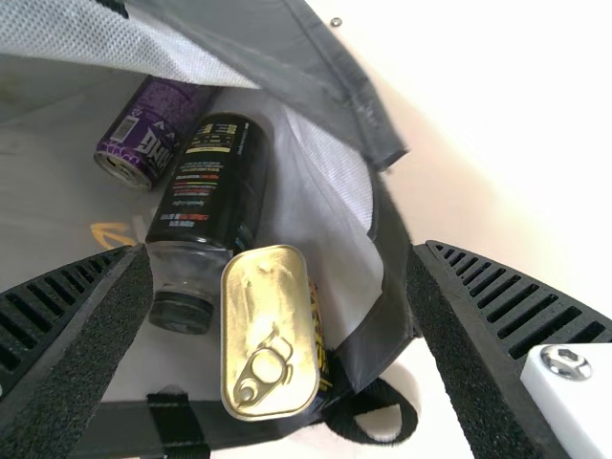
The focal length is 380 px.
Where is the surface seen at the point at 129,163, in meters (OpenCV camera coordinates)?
(-0.142, -0.052, 0.299)

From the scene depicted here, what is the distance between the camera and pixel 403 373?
9.43 inches

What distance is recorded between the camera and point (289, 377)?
0.20 m

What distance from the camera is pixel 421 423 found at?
0.739ft

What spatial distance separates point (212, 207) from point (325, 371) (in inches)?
4.99

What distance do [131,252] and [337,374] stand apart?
17.5 centimetres

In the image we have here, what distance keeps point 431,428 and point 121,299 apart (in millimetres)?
203

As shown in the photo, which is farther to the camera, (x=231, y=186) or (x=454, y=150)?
(x=454, y=150)

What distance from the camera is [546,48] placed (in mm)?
273

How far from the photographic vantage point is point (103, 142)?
0.989ft

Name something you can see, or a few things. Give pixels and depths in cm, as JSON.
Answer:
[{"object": "purple can", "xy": [144, 143], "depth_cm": 30.5}, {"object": "black bottle", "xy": [206, 191], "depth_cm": 25.5}, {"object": "tin", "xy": [273, 330], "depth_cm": 21.8}]

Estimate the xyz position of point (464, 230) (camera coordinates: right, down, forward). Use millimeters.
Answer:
(117, 1, 278)

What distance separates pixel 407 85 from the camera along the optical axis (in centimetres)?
35.4

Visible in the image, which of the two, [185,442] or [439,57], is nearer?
[185,442]

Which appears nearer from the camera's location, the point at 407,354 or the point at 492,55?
the point at 407,354

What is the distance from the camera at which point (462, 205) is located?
28.8cm

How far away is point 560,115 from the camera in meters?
0.30

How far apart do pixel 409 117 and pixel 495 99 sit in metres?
0.08
